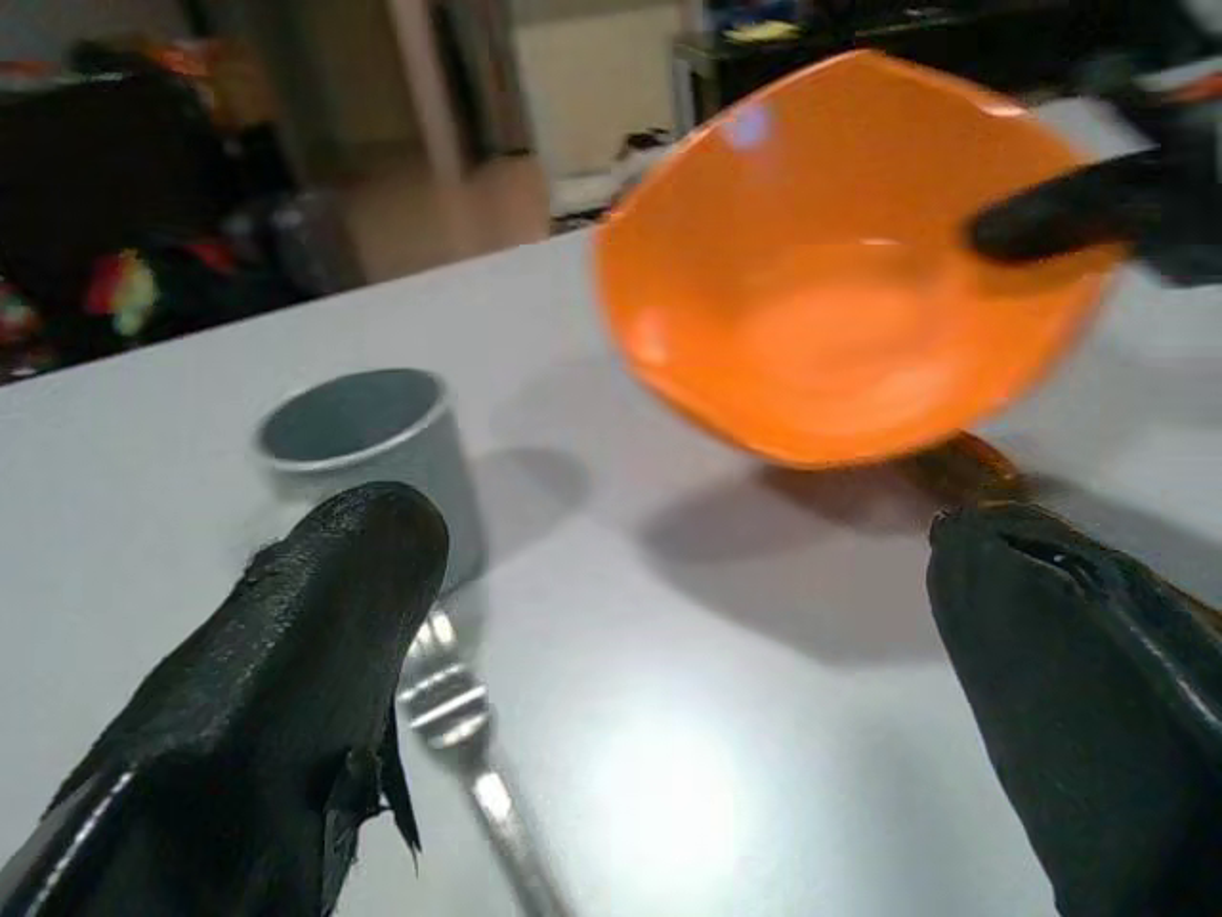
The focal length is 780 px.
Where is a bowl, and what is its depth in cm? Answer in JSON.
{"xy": [850, 287], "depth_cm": 35.0}
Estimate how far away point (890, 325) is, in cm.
33.3
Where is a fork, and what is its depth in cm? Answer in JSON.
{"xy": [468, 774], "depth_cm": 25.5}
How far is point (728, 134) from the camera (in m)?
0.35
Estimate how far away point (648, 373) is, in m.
0.31
